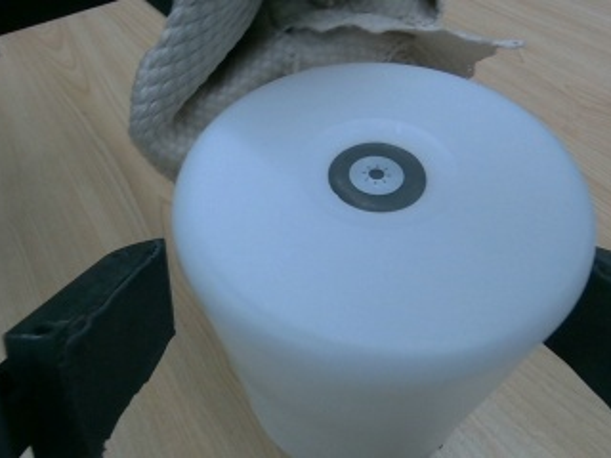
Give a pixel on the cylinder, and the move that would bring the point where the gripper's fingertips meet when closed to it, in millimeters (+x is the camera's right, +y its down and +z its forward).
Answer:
(373, 266), offset (-3, -1, -53)

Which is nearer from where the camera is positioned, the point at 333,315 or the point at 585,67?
the point at 333,315

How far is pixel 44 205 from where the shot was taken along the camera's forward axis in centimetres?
25.0

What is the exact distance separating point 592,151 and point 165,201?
263mm

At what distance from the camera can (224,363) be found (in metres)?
0.183

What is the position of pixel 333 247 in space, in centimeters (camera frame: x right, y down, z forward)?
(0.4, 0.3, 6.1)

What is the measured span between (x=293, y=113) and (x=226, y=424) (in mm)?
138

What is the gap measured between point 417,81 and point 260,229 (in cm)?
4.5

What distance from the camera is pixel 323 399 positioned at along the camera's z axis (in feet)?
0.201

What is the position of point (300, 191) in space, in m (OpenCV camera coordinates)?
(-0.001, -0.006, 0.068)

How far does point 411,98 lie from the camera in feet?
0.258

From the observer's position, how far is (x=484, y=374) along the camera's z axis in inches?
2.17

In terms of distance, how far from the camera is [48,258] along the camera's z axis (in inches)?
8.87

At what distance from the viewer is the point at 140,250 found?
80 mm

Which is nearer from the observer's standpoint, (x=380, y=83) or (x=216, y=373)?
(x=380, y=83)

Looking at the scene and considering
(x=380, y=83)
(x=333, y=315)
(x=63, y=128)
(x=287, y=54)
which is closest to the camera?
(x=333, y=315)

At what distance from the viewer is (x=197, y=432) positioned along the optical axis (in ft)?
0.547

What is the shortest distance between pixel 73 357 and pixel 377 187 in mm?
51
